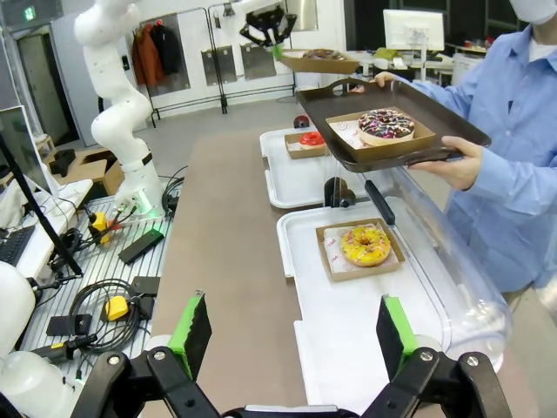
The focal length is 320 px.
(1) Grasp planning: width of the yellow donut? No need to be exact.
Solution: 4 inches
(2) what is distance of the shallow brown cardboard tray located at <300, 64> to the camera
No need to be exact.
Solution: 22 inches
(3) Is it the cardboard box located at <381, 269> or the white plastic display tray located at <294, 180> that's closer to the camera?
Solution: the cardboard box
